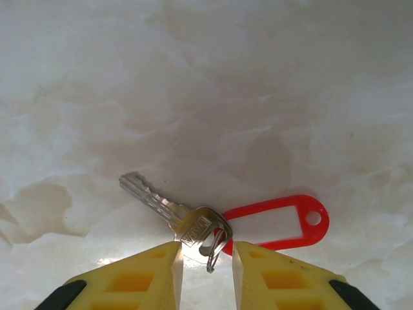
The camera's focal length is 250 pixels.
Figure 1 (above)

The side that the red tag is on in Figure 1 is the right.
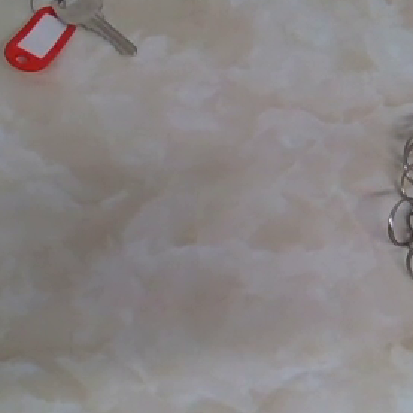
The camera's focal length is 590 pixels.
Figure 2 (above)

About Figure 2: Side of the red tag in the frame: left.
